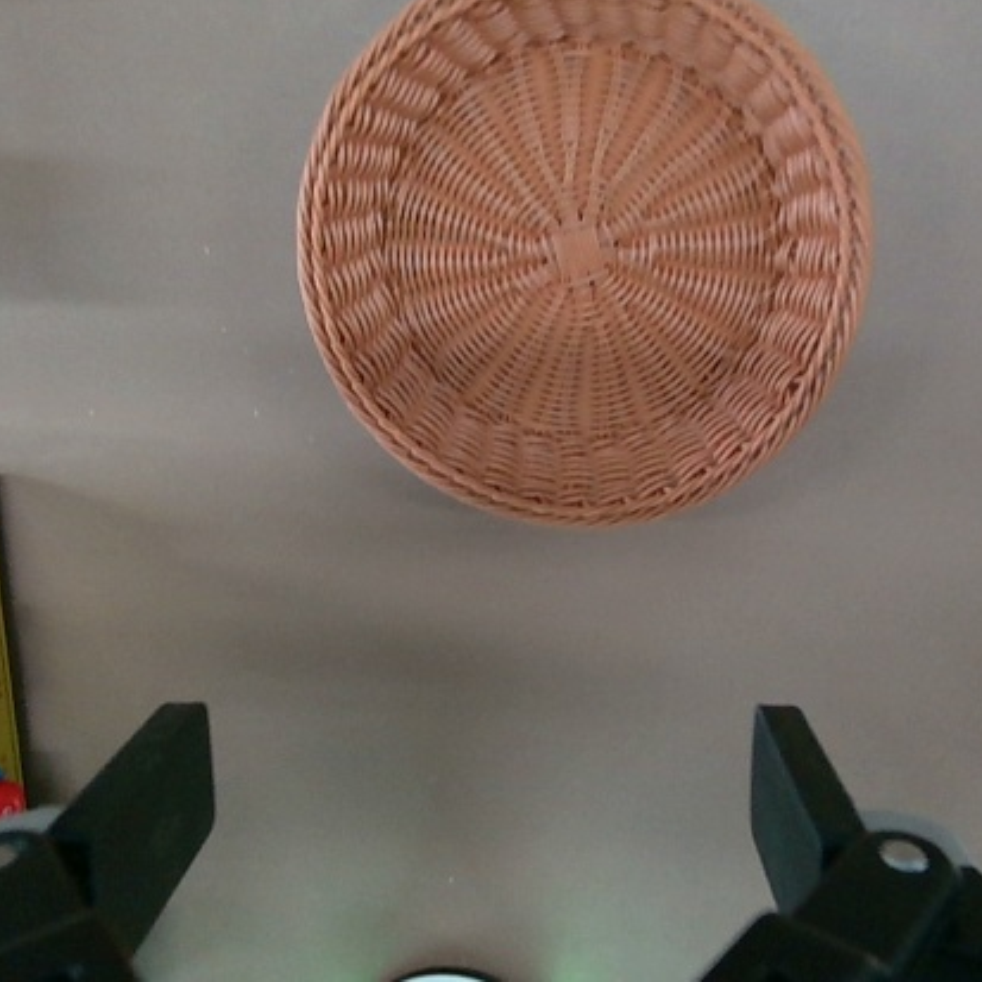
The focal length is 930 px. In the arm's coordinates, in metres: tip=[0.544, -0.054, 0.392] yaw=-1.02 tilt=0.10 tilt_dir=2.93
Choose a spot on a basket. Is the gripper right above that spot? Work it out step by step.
Basket: pixel (586, 231)
Going straight down, the gripper lands at: (576, 361)
Gap right in the picture ≈ 0.006 m
Gap up in the picture ≈ 0.074 m
Picture right, in the arm's axes = (cos(yaw), sin(yaw)) = (cos(-1.02), sin(-1.02)) = (0.523, -0.852)
Picture up, in the arm's axes = (-sin(yaw), cos(yaw)) = (0.852, 0.523)
Move = gap right × picture right + gap up × picture up = 0.006 × (0.523, -0.852) + 0.074 × (0.852, 0.523) = (0.066, 0.034) m
New position = tip + move = (0.544, -0.054) + (0.066, 0.034) = (0.610, -0.020) m
Length of the move = √(0.066² + 0.034²) = 0.074 m
Lined up (within 0.02 m)? 0.074 ≥ 0.02, so no
